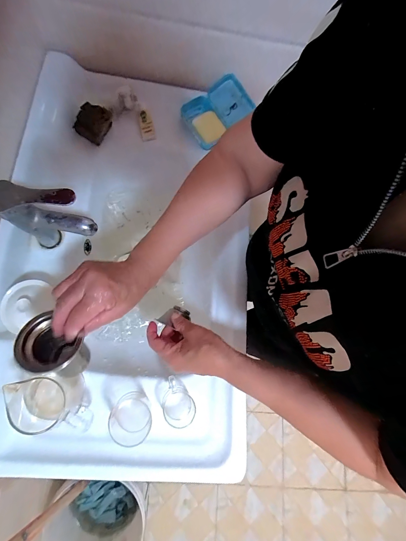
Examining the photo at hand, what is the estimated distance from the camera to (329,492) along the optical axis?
1185 millimetres

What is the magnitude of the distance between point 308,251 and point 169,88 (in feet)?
1.820

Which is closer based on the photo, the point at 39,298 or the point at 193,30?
the point at 39,298

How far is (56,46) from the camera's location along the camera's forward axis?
0.522 meters

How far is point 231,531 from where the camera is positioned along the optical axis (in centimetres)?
109.0

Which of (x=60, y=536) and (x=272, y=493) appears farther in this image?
(x=272, y=493)

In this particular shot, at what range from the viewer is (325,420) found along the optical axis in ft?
0.927

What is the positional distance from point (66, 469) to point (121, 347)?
0.215 m

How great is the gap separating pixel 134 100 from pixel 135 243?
1.042 feet

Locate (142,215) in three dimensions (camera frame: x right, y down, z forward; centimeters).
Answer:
(-16.1, -14.0, 63.1)

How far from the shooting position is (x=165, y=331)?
0.376 meters

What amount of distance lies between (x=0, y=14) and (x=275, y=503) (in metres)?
1.851

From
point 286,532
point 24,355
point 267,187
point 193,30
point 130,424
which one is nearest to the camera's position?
point 24,355

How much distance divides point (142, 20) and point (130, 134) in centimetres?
18.2

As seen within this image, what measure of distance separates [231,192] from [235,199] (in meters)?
0.013

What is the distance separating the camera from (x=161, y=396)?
0.441 metres

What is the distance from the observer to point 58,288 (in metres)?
0.272

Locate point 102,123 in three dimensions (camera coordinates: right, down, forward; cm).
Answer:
(-21.8, -31.4, 51.8)

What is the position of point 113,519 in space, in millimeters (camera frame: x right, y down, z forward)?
(-347, 960, 876)

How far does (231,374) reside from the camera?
0.321 meters

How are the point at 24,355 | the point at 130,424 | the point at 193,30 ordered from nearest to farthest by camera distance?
the point at 24,355, the point at 130,424, the point at 193,30

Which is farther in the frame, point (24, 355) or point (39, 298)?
point (39, 298)

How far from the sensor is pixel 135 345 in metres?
0.518
